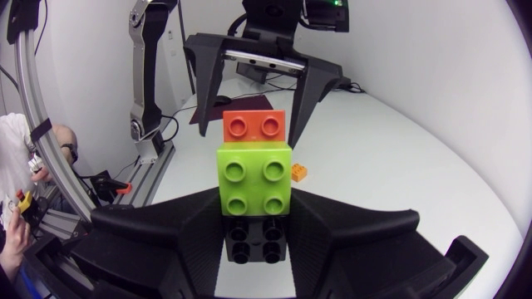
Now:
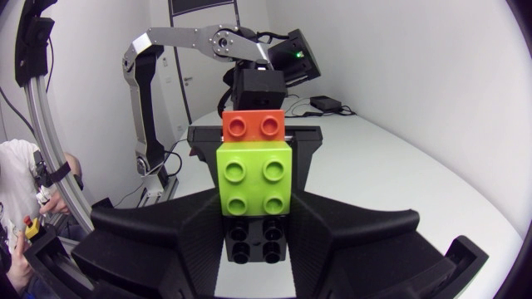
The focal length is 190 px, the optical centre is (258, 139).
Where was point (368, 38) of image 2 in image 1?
[382, 16]
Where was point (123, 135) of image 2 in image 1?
[124, 106]
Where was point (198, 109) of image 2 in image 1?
hidden
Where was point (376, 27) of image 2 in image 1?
[391, 5]
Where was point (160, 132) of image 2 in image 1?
[162, 104]
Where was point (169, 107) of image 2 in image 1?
[172, 79]
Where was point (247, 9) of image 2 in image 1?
out of view
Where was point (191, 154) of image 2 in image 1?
[191, 122]
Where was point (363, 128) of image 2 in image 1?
[373, 106]
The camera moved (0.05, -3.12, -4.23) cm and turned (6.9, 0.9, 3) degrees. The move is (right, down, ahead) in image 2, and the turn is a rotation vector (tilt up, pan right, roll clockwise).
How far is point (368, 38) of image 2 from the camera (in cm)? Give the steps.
Match in image 1: (382, 16)
Lens distortion: too large to triangulate
Depth by eye: about 68.0 cm
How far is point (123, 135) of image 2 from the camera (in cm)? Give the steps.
Match in image 1: (124, 106)
Lens distortion: too large to triangulate
Depth by eye: about 147.3 cm
